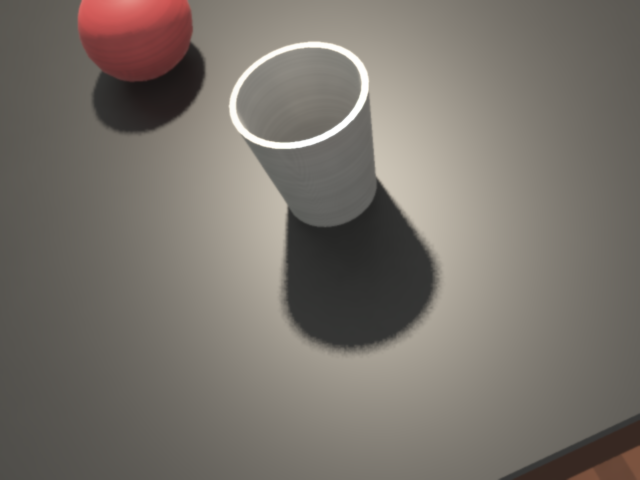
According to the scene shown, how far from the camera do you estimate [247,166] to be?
722 millimetres

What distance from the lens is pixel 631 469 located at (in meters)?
1.219

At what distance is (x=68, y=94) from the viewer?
31.27 inches

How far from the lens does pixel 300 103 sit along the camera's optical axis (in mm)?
681

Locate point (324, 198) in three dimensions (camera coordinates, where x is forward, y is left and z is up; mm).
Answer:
(657, -2, 22)

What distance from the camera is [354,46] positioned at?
2.499ft

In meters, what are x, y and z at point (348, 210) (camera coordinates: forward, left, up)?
(0.673, -0.015, 0.016)

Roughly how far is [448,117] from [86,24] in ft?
0.733

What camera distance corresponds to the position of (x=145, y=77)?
0.763 meters

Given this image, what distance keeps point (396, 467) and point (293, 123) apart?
204mm

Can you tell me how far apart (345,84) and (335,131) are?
5.6cm

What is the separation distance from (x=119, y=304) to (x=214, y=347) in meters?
0.066

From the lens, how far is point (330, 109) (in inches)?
26.89

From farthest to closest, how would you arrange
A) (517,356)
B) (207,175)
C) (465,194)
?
1. (207,175)
2. (465,194)
3. (517,356)

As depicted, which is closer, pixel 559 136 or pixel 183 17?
pixel 559 136

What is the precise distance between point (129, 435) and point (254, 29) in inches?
11.30

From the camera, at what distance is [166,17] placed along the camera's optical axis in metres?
0.743

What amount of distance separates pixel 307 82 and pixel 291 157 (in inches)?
2.61

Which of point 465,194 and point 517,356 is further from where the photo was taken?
point 465,194

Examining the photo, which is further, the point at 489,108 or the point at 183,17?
the point at 183,17

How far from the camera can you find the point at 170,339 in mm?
661

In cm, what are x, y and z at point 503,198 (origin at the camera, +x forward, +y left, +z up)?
(66.7, -9.8, 2.2)

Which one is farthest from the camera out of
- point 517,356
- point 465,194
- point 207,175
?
point 207,175
